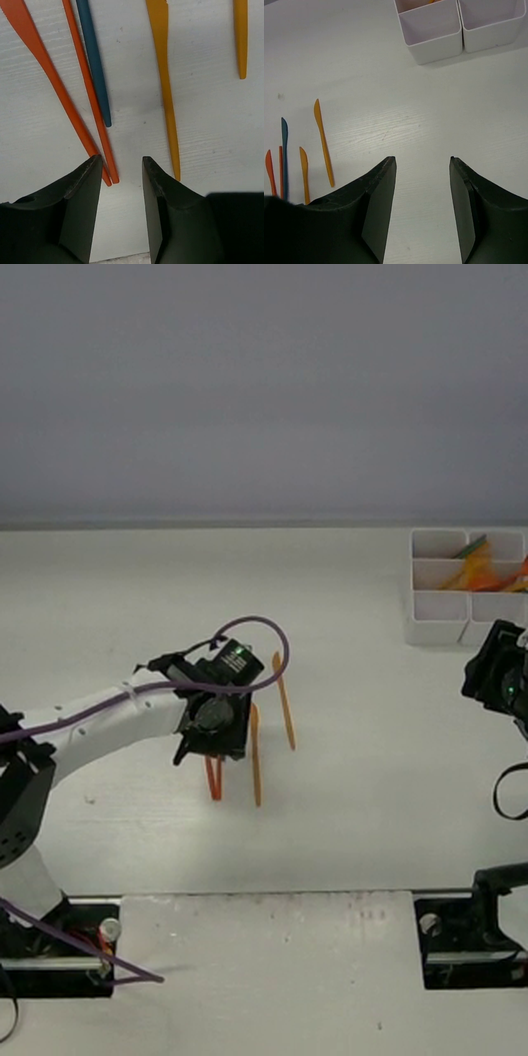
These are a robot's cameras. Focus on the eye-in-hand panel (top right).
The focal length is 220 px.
Prompt: What left-right shift would put the TCP in line with the long orange knife seen at (323, 143) (centimeters)? Use a full sentence.
Response: The left-right offset of the long orange knife seen at (323, 143) with respect to the end effector is 20 centimetres left.

Prompt: What left-right shift would put the TCP in line with the tray seen at (434, 44) (centimeters)? Use a full sentence.
Response: The left-right offset of the tray seen at (434, 44) with respect to the end effector is 2 centimetres right.

Prompt: how far do the fingers have to go forward to get to the tray seen at (434, 44)
[centimeters] Use a full sentence.
Response: Along where the gripper points, the separation between its tips and the tray seen at (434, 44) is 26 centimetres.

Prompt: What is the depth gap between the gripper fingertips and the long orange knife seen at (323, 143), along the approach direction only (centimeters)? Use a full sentence.
Response: Ignoring sideways offset, the long orange knife seen at (323, 143) is ahead of the fingertips along the gripper's axis by 18 centimetres.

